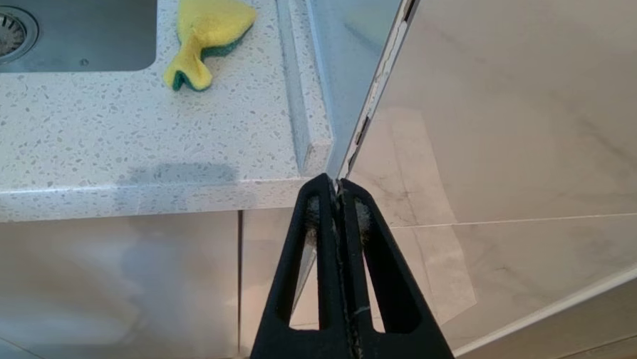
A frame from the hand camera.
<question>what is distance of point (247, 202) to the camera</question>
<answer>311 millimeters, roughly.</answer>
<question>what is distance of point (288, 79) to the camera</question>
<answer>340 millimeters, roughly.</answer>
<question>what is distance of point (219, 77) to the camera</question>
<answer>341 millimeters, roughly.</answer>
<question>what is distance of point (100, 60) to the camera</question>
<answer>636 millimeters, roughly.</answer>
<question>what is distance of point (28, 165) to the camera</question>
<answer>281 millimeters, roughly.</answer>
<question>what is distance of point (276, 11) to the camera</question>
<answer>385 millimeters, roughly.</answer>
